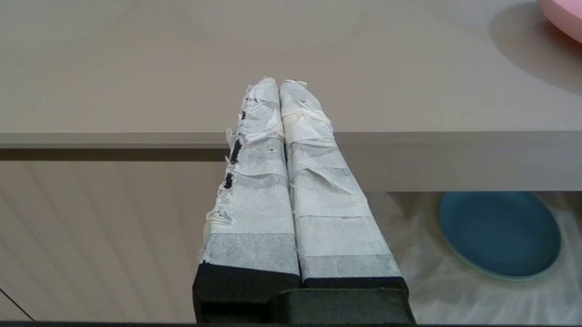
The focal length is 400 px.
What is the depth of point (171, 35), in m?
0.396
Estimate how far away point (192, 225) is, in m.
0.381
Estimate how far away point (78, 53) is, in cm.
37.9
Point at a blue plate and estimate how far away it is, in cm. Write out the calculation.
Location: (499, 235)
Edges: (443, 236), (561, 236)
Size in pixels = 561 − 443 = 118 px
Real size ≈ 18.9 cm
Distance = focal length × real size ÷ size in pixels = 400 × 18.9 ÷ 118 = 64.1 cm
